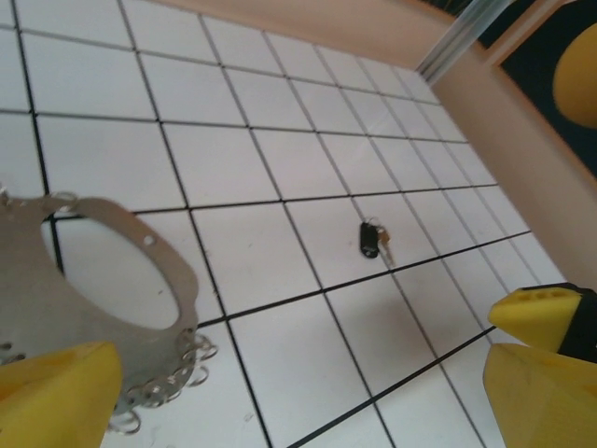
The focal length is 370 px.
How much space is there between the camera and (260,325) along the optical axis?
0.292 metres

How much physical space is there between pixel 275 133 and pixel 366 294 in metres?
0.210

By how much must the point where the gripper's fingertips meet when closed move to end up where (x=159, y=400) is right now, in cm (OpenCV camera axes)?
(-8.7, 7.5, 13.5)

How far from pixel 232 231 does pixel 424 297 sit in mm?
227

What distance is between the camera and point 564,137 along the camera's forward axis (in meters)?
0.648

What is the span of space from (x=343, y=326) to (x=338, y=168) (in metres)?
0.203

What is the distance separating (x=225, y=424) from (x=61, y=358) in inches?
7.46

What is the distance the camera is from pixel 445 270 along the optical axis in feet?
1.490

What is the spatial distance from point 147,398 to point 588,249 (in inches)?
28.53

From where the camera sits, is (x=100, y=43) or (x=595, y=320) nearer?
(x=595, y=320)

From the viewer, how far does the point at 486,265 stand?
508 millimetres

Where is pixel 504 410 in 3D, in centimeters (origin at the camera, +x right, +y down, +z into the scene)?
(4.9, 4.4, 8.7)

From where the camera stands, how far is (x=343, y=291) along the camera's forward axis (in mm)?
354

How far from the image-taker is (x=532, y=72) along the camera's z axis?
26.76 inches

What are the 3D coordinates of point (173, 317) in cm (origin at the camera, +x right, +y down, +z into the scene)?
(-8.7, 6.5, 26.2)

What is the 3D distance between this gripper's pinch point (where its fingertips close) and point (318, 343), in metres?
0.226

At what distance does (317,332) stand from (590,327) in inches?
8.05

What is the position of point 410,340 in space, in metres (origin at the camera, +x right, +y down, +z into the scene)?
(0.113, 0.113, 0.363)

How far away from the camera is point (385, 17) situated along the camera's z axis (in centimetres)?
65.9

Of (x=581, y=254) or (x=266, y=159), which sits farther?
(x=581, y=254)

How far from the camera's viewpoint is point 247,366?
27.0cm

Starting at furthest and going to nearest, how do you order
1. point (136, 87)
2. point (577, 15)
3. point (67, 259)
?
1. point (577, 15)
2. point (136, 87)
3. point (67, 259)

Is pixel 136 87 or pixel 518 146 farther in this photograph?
pixel 518 146

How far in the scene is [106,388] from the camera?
0.291 feet

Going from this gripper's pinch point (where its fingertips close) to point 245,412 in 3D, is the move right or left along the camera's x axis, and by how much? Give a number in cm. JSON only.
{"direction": "left", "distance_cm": 3.6}

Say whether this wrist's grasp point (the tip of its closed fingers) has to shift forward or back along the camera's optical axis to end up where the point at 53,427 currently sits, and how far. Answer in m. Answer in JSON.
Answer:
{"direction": "back", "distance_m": 0.023}

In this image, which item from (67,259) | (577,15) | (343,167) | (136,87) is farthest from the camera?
(577,15)
